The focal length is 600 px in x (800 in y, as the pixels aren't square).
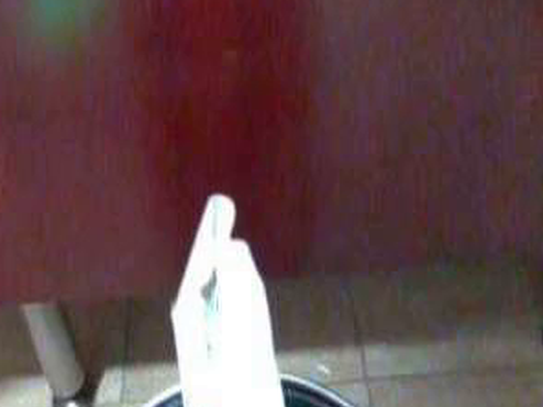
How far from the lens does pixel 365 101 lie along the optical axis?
0.502 m

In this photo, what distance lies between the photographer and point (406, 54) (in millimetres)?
485

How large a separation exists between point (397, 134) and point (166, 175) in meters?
0.195

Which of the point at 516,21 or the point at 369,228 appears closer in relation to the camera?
the point at 516,21

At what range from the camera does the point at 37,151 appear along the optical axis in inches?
19.15

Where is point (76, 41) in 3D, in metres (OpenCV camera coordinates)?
(-0.148, -0.092, 0.441)

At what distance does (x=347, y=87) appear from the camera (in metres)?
0.494

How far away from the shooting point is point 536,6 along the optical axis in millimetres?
477

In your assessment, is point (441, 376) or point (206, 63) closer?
point (206, 63)

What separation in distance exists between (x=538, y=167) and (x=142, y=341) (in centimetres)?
50.1

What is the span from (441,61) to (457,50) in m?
0.013

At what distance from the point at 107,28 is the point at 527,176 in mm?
369

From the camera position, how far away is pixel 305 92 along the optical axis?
49.1cm

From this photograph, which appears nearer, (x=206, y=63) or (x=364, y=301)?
(x=206, y=63)

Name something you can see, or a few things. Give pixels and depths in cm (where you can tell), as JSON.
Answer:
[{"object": "dark red cabinet", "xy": [129, 39], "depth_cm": 44.7}, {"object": "flat white packet", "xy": [228, 332]}]

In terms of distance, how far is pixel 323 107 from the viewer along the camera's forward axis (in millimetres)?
500

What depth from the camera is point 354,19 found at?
46.4 cm

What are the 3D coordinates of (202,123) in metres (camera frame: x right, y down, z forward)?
(-0.058, -0.049, 0.494)
